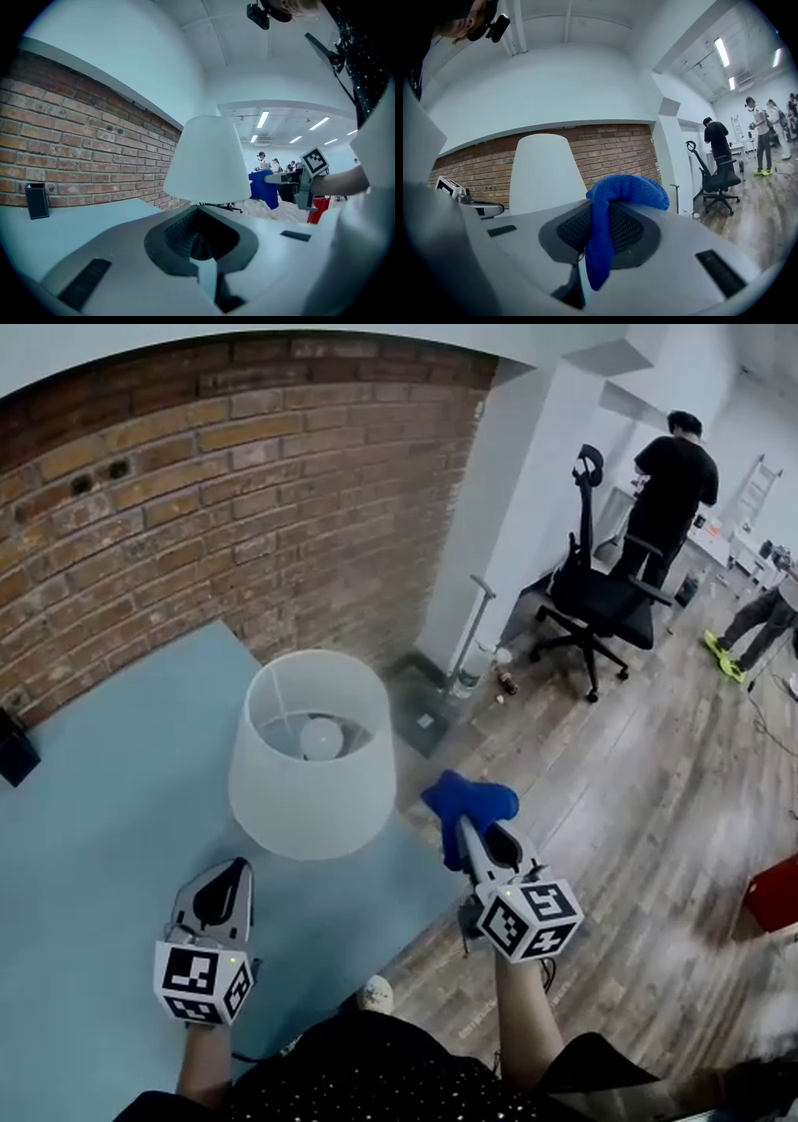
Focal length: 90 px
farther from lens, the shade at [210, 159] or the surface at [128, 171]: The surface at [128, 171].
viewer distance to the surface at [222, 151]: 16.5 cm.
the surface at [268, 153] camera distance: 493.7 cm.
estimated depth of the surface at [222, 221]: 7.0 cm.
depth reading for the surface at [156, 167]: 78.1 cm.
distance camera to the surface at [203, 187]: 14.1 cm.
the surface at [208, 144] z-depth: 16.8 cm.
